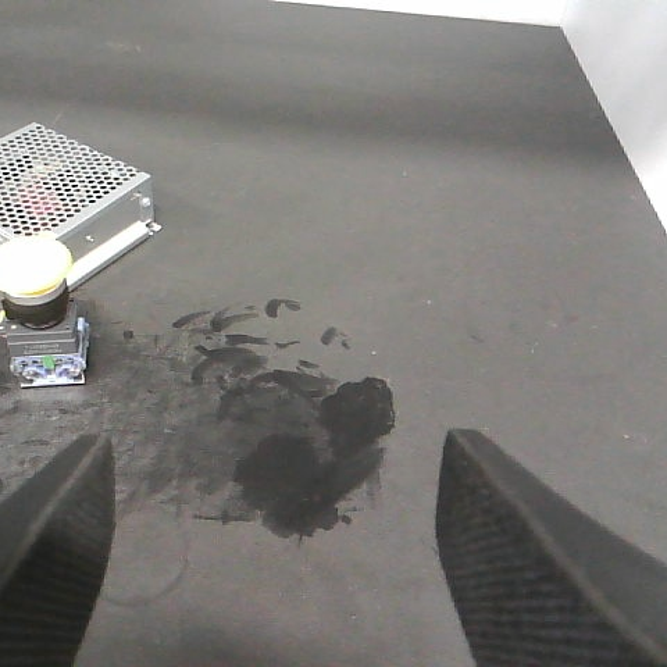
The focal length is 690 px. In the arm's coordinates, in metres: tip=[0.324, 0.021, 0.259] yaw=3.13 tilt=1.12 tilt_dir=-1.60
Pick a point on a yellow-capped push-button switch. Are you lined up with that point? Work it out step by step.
Yellow-capped push-button switch: at (35, 298)
Where the gripper would land if it went straight down: below the image
Offset right in the image ≈ -0.106 m
Offset up in the image ≈ 0.164 m
Image right, in the arm's axes = (cos(yaw), sin(yaw)) = (cos(3.13), sin(3.13)) = (-1.000, 0.012)
Image up, in the arm's axes = (-sin(yaw), cos(yaw)) = (-0.012, -1.000)
Move = offset right * image right + offset up * image up = -0.106 * (-1.000, 0.012) + 0.164 * (-0.012, -1.000) = (0.104, -0.165) m
Target = tip + move = (0.324, 0.021) + (0.104, -0.165) = (0.428, -0.144) m
Length of the move = sqrt(0.104^2 + (-0.165)^2) = 0.195 m
Lined up (within 0.02 m)? 0.195 >= 0.02, so no
